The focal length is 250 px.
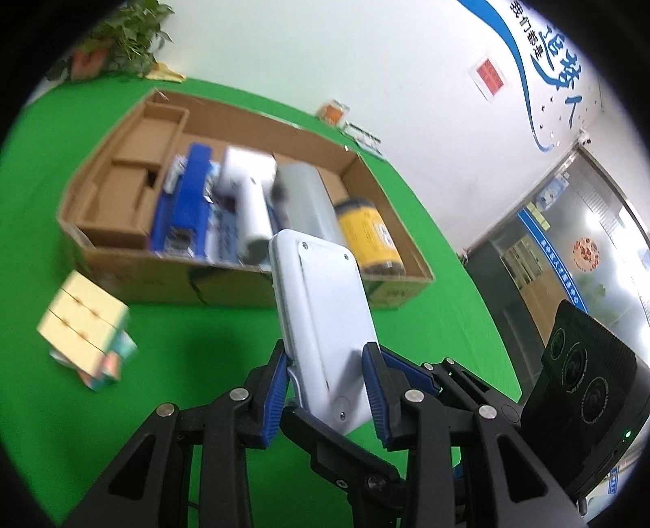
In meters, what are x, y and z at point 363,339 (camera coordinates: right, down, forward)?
(0.021, 0.034, 0.135)

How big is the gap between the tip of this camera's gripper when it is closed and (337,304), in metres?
0.022

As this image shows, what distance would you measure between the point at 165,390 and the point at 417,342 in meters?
0.333

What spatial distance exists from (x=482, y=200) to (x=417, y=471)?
2040 millimetres

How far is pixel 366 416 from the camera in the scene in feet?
0.388

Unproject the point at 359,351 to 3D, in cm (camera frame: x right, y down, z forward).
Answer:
(1.8, 3.9, 13.0)

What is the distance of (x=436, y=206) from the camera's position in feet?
5.001

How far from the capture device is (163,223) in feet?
0.575

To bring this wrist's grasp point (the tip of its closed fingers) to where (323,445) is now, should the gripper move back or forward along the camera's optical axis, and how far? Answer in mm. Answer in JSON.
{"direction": "back", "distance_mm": 52}

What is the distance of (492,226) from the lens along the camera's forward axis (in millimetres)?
1962

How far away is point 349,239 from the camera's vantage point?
28.2cm

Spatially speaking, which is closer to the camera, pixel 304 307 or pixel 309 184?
pixel 304 307

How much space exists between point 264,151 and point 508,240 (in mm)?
2390

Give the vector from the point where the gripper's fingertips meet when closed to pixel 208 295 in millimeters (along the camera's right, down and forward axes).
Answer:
(-103, -20, 71)

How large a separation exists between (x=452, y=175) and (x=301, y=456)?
1582mm

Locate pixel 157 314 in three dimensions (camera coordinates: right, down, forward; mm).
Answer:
(-149, 31, 183)

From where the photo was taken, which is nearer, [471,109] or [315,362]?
[315,362]

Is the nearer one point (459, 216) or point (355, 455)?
point (355, 455)

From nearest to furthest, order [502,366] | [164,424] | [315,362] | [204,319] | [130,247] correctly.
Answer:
[164,424], [315,362], [130,247], [204,319], [502,366]

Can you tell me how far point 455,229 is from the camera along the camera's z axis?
1827 mm

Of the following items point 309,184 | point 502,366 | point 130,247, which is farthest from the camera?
point 502,366

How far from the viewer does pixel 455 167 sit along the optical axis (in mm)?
1250

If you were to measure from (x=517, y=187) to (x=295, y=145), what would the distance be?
2.058m

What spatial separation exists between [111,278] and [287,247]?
14.6cm

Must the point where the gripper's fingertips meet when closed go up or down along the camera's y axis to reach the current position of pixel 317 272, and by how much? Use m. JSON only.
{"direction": "up", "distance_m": 0.038}

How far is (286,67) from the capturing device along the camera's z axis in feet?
2.070

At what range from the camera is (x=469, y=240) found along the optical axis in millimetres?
2058
